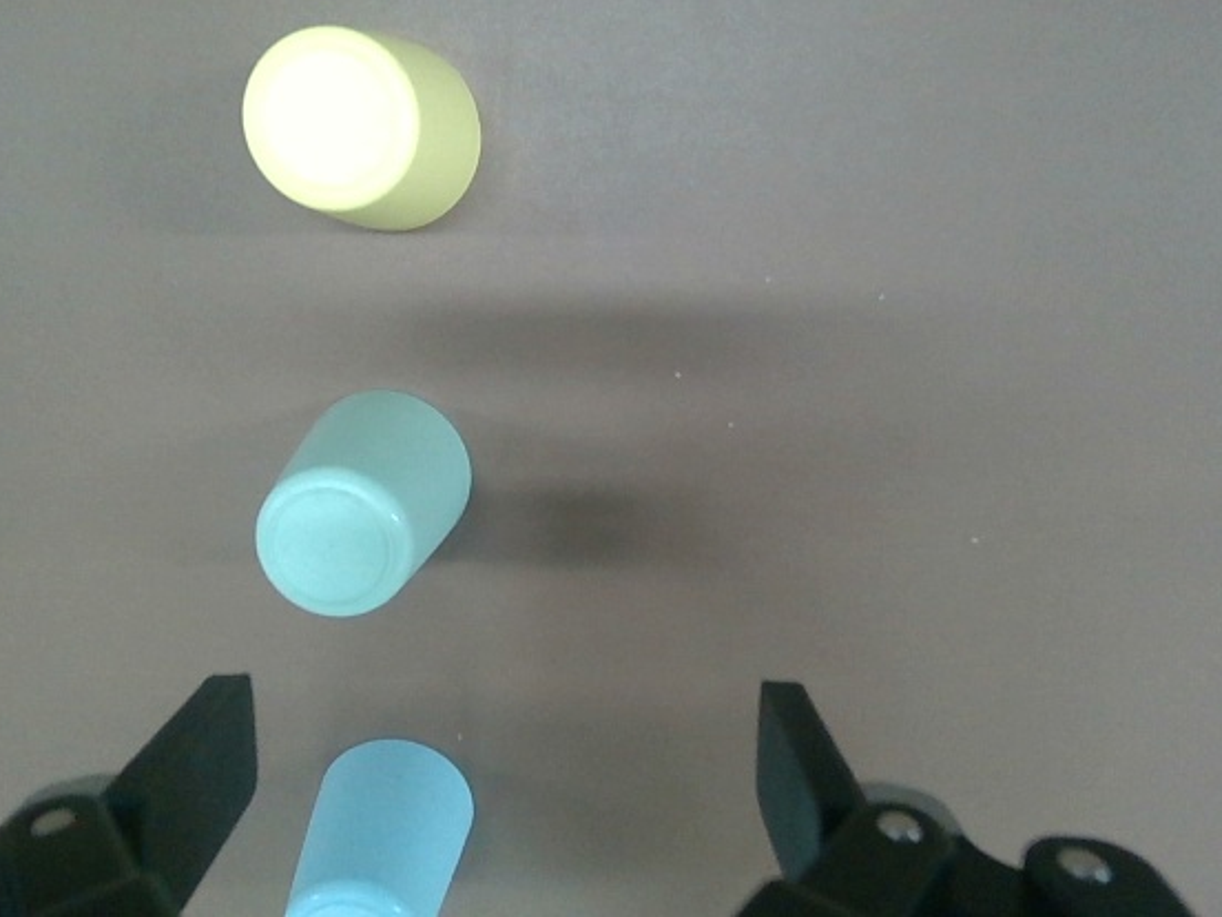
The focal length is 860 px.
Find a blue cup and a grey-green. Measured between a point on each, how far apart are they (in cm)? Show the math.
Blue cup: pixel (384, 827), depth ≈ 36.1 cm
Grey-green: pixel (361, 510), depth ≈ 29.2 cm
Difference in the image plane ≈ 14.5 cm
Depth difference = 36.1 - 29.2 = 6.9 cm
Straight-line distance = √(difference in the image plane² + depth difference²) = √(14.5² + 6.9²) = 16.1 cm
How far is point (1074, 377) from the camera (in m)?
0.362
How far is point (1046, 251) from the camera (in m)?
0.351
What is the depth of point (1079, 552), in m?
0.379
